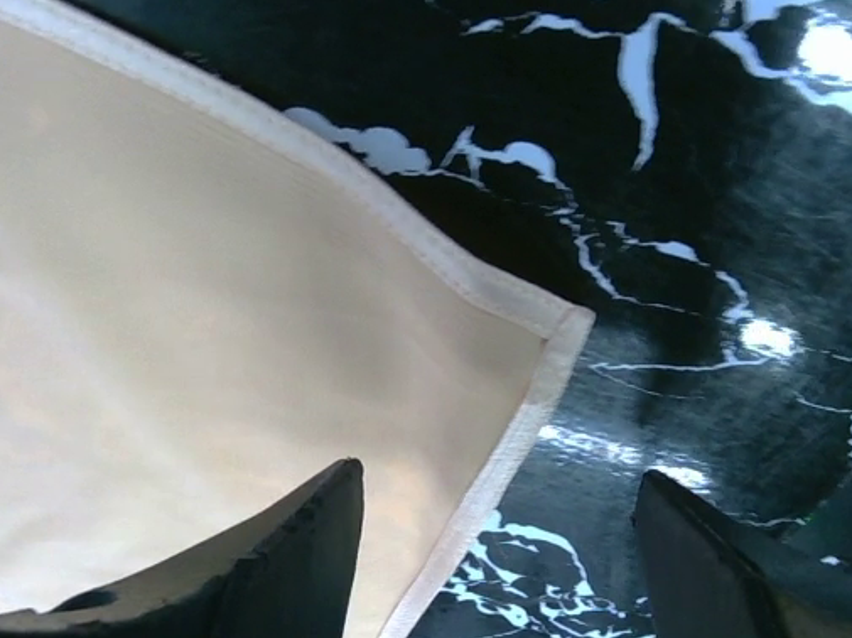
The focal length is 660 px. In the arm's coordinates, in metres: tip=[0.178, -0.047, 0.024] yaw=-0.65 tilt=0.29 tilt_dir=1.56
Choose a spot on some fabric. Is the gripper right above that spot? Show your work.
Fabric: at (201, 311)
Going straight down, the gripper lands at: (503, 439)
Gap right in the image ≈ -0.071 m
Gap up in the image ≈ 0.030 m
Image right, in the arm's axes = (cos(yaw), sin(yaw)) = (cos(-0.65), sin(-0.65)) = (0.796, -0.605)
Image up, in the arm's axes = (-sin(yaw), cos(yaw)) = (0.605, 0.796)
Move = gap right · image right + gap up · image up = -0.071 · (0.796, -0.605) + 0.030 · (0.605, 0.796) = (-0.038, 0.067) m
New position = tip + move = (0.178, -0.047) + (-0.038, 0.067) = (0.140, 0.020) m
Distance to move = √((-0.038)² + 0.067²) = 0.077 m
Lined up (within 0.02 m)? 0.077 ≥ 0.02, so no
